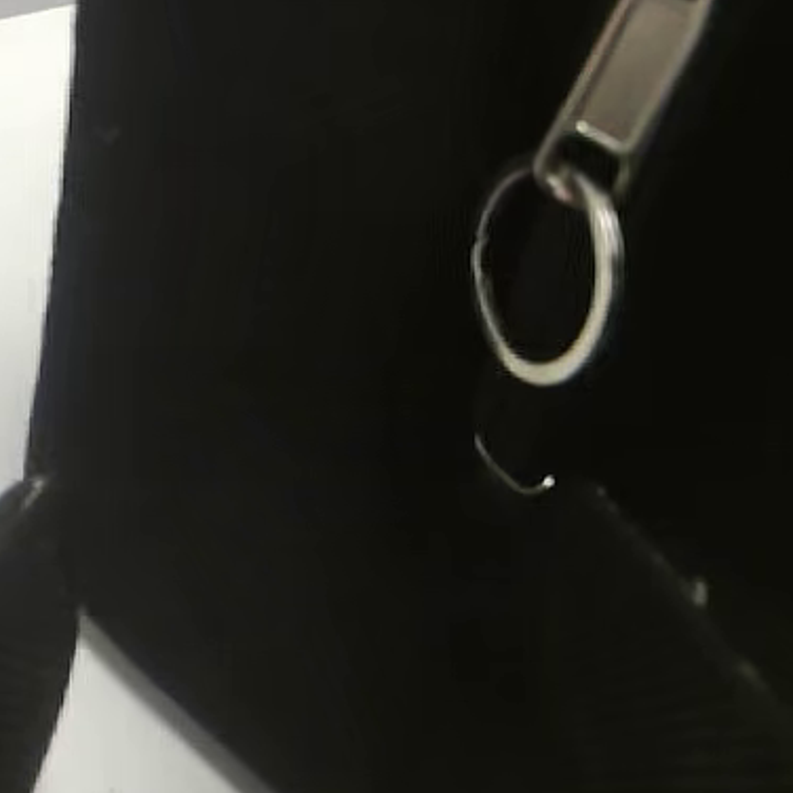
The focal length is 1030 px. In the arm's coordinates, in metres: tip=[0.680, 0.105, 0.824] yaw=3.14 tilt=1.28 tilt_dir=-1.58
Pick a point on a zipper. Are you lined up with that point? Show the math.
Zipper: pixel (652, 41)
Going straight down, the gripper lands at: (301, 761)
Gap right in the picture ≈ 0.031 m
Gap up in the picture ≈ 0.017 m
Picture right, in the arm's axes = (cos(yaw), sin(yaw)) = (cos(3.14), sin(3.14)) = (-1.000, 0.002)
Picture up, in the arm's axes = (-sin(yaw), cos(yaw)) = (-0.002, -1.000)
Move = gap right × picture right + gap up × picture up = 0.031 × (-1.000, 0.002) + 0.017 × (-0.002, -1.000) = (-0.031, -0.017) m
Target = tip + move = (0.680, 0.105) + (-0.031, -0.017) = (0.649, 0.088) m
Length of the move = √((-0.031)² + (-0.017)²) = 0.035 m
Lined up (within 0.02 m)? 0.035 ≥ 0.02, so no
